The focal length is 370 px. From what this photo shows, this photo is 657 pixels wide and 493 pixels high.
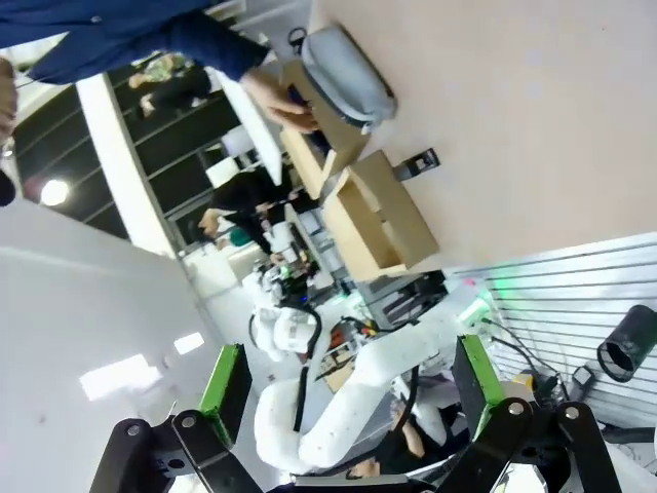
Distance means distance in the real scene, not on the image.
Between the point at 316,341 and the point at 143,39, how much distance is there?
946 mm

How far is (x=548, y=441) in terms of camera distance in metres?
0.081

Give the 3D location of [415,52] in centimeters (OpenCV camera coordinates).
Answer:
(12.6, -28.7, 47.1)

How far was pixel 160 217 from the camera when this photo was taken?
18.922 ft

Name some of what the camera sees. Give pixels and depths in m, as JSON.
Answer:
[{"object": "table stapler", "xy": [419, 161], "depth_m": 0.584}, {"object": "pencil case", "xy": [349, 71], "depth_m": 0.587}]

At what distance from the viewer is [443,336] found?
0.935 m

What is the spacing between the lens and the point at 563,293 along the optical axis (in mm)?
629

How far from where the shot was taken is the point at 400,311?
115.78 inches

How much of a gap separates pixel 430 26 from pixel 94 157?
665.7 cm

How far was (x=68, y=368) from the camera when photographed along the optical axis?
1945 millimetres

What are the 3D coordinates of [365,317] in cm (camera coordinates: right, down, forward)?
(25.8, 42.3, 246.0)

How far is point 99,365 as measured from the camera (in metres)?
2.312

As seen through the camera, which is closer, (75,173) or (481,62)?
(481,62)

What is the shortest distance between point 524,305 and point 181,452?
852mm

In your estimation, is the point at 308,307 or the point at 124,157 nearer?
the point at 308,307

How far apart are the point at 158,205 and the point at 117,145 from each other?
1.318 meters

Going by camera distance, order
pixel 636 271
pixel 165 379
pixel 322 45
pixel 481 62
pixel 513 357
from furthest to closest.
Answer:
pixel 165 379, pixel 513 357, pixel 322 45, pixel 636 271, pixel 481 62

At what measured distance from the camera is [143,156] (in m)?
5.814
